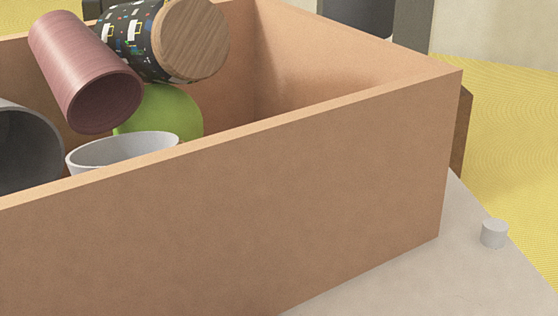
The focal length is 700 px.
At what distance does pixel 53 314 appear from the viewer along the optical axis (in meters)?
0.43

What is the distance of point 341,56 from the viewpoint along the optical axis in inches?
27.08

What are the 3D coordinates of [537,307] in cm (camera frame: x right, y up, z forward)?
(21.6, -12.5, 58.0)

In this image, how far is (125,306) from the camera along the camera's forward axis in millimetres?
461

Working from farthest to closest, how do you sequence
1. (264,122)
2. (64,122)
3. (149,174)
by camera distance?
1. (64,122)
2. (264,122)
3. (149,174)

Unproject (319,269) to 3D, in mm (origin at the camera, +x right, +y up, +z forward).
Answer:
(33, -92, 574)

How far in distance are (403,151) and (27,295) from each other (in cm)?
31.5

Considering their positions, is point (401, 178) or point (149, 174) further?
point (401, 178)

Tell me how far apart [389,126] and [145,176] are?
8.48 inches

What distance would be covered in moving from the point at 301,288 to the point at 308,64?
0.26 m

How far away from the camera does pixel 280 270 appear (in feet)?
1.78

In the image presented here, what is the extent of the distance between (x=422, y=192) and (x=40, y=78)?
374mm

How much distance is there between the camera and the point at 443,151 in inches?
24.26

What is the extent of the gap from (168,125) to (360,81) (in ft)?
0.64

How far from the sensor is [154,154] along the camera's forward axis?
441mm

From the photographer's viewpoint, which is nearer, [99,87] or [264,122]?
[264,122]

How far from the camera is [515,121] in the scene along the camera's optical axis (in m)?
2.71

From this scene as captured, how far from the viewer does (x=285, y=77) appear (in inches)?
30.46

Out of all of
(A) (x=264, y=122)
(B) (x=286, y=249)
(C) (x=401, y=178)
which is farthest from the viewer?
(C) (x=401, y=178)

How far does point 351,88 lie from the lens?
2.260 feet

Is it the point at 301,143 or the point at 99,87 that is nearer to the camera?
the point at 301,143

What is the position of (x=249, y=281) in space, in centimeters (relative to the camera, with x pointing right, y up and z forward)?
(-2.2, -9.3, 52.7)

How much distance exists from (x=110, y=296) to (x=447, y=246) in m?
0.34
